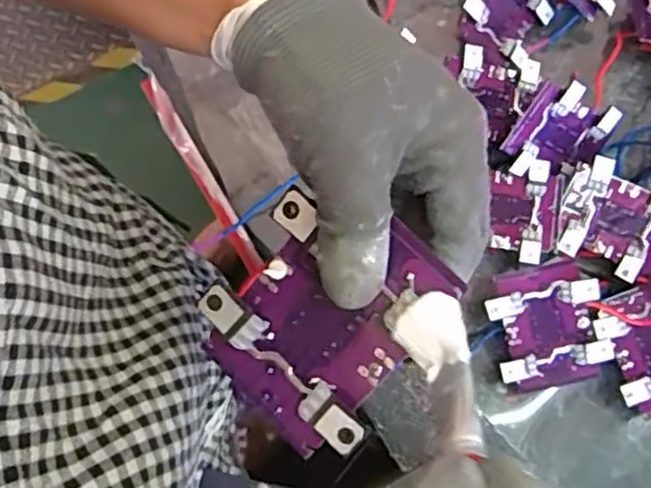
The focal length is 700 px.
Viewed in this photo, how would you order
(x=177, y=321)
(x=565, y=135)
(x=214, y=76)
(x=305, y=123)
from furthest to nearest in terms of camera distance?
(x=214, y=76)
(x=565, y=135)
(x=177, y=321)
(x=305, y=123)

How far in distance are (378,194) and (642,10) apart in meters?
0.53

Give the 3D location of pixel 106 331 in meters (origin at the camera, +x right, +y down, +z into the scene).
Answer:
(-0.090, 0.036, 0.289)

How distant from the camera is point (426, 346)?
0.810 feet

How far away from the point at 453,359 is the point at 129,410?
12.3 cm

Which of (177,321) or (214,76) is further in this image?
(214,76)

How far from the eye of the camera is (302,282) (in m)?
0.28

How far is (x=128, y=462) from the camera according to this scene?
0.25 metres

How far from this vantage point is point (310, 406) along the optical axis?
27.5 cm

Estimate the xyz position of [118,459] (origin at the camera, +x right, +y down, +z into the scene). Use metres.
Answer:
(-0.072, 0.075, 0.245)

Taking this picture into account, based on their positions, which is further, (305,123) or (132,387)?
(132,387)

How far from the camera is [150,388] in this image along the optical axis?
28.0cm

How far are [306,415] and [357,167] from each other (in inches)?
4.11

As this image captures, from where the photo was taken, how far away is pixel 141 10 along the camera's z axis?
292 millimetres

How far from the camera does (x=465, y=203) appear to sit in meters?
0.25

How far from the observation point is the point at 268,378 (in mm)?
287

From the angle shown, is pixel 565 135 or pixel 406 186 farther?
pixel 565 135

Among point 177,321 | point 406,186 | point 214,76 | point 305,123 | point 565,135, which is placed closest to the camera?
point 305,123

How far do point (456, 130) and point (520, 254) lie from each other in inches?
13.75

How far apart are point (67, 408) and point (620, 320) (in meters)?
0.44

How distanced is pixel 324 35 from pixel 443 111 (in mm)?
49

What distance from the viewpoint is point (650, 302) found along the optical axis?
0.57 metres

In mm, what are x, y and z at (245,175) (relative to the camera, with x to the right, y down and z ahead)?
(-73, -63, 636)
